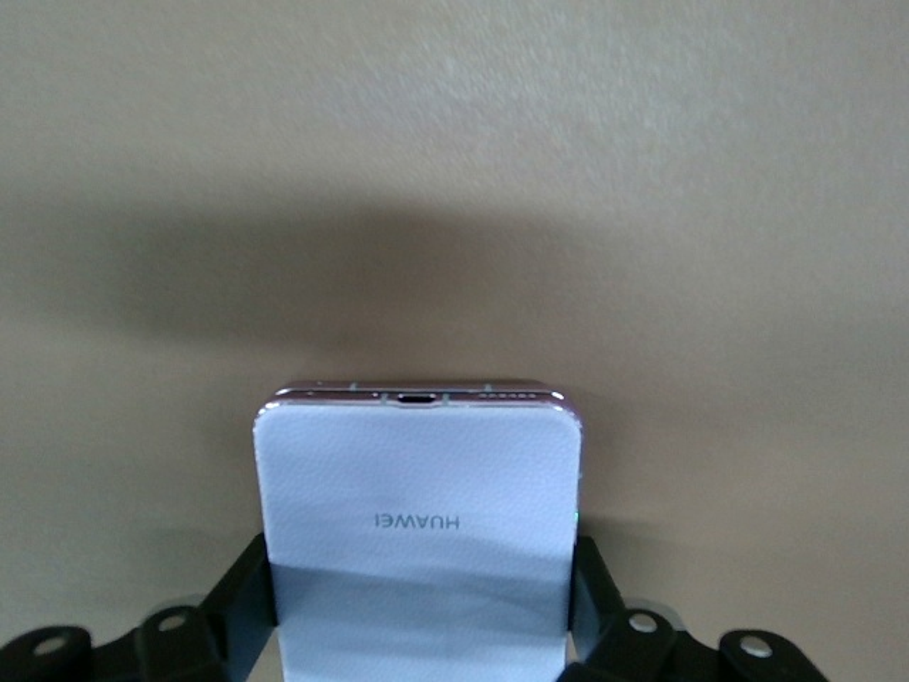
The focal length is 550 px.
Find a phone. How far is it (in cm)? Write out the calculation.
Location: (421, 500)
Edge pixels: (266, 531), (575, 531)
Span in pixels = 575 − 266 = 309 px
Physical span ≈ 7.1 cm
Distance = focal length × physical span / span in pixels = 550 × 7.1 / 309 = 12.6 cm
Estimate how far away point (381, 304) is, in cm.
12.5
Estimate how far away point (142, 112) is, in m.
0.111
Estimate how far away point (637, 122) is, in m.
0.115
